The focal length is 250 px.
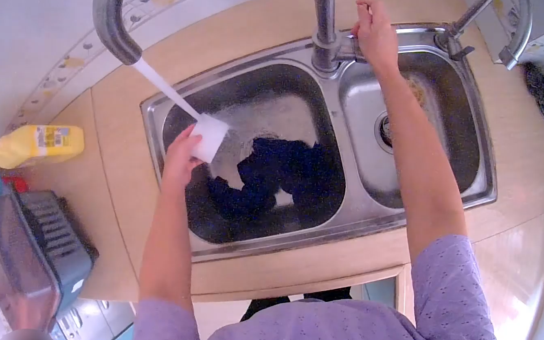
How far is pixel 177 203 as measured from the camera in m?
0.402

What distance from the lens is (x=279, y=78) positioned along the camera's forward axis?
0.598 meters

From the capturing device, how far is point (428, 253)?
21.8 cm

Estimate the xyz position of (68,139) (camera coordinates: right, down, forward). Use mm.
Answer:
(-476, -94, 449)

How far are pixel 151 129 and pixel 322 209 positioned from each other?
43.6 cm

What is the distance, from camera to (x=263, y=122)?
0.612 m

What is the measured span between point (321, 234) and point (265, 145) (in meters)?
0.267

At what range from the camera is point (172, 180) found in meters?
0.412

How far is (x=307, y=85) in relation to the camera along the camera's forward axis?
1.940 feet

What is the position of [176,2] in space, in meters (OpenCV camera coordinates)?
(-0.160, -0.323, 0.366)

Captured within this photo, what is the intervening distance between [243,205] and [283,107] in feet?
0.876

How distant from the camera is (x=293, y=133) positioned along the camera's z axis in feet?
1.981

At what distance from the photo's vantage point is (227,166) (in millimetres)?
630

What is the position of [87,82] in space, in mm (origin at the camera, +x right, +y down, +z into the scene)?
(-448, -246, 475)

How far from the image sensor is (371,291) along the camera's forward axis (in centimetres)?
94.3
